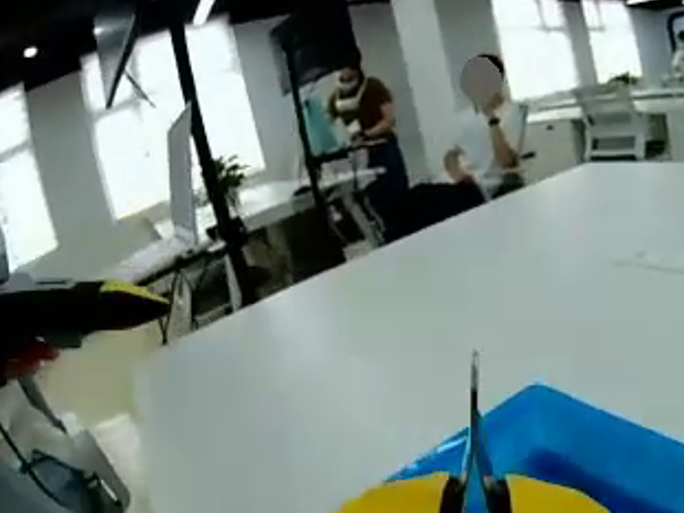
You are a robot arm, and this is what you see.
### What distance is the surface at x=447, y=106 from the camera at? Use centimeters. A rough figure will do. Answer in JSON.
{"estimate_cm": 394}

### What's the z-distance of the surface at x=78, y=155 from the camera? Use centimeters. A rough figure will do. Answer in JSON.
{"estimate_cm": 370}

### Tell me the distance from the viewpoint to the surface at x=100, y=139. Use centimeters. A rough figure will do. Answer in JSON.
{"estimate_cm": 378}

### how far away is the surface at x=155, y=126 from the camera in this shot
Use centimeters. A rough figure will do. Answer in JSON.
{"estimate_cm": 396}

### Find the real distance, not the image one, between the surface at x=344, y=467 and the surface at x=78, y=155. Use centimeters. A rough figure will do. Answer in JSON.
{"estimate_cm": 432}

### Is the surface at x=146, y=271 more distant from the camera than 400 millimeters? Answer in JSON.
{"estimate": true}

